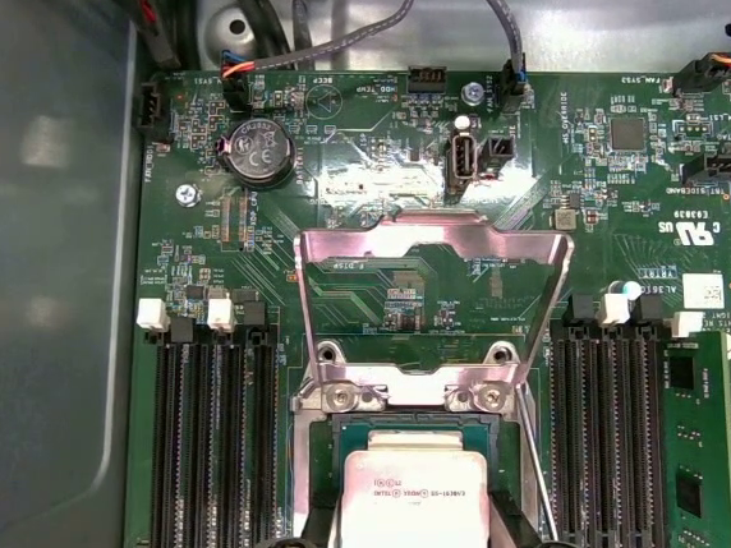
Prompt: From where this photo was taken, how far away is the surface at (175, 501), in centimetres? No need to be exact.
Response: about 15 cm

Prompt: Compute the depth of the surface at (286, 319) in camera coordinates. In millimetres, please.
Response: about 163 mm

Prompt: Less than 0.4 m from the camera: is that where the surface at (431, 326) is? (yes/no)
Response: yes

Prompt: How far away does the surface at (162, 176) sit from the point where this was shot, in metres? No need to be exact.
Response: about 0.17 m

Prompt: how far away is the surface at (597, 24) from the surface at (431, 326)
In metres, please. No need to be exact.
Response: about 0.13 m

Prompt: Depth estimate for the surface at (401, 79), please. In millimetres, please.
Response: about 174 mm

